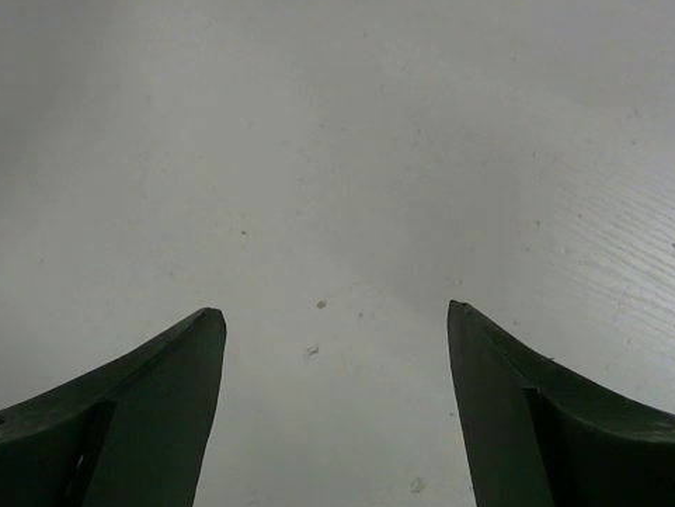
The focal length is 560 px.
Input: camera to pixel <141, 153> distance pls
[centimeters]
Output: roughly 39.3 centimeters
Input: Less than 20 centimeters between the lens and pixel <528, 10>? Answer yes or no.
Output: no
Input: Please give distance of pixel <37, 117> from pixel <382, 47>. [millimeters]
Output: roughly 282 millimeters
